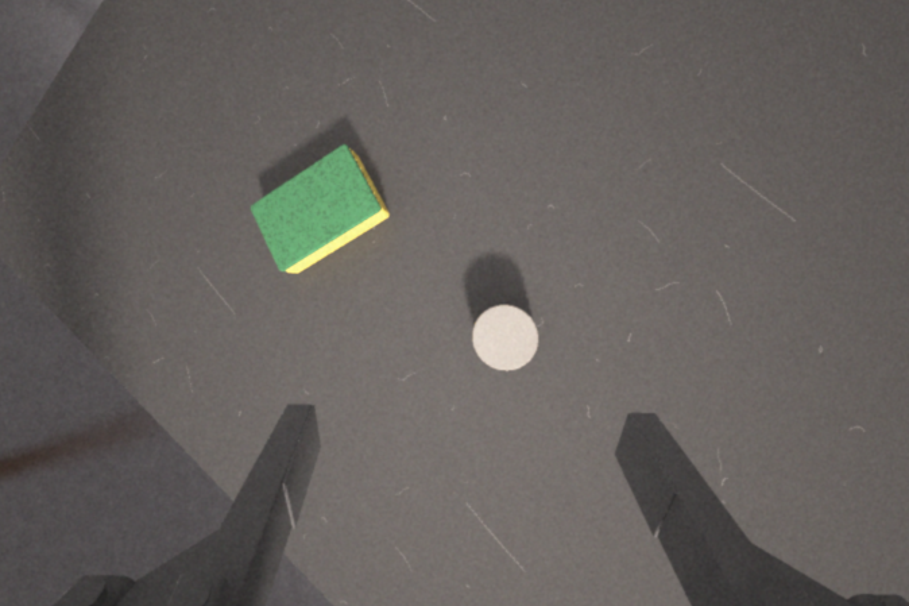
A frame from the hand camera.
- How far off are the gripper fingertips from the sponge?
- Roughly 25.9 cm
- How far is the cylinder from the end effector fingertips?
- Roughly 18.4 cm
- Along the tool's pointing axis, how far past the tip is the spot at pixel (726, 227)?
- Roughly 19.6 cm
- Tell me how far the end effector's fingertips are from the spot at pixel (727, 226).
- Roughly 28.0 cm
- Should the end effector go left or right so it's aligned with the spot at pixel (726, 227)?
- Right
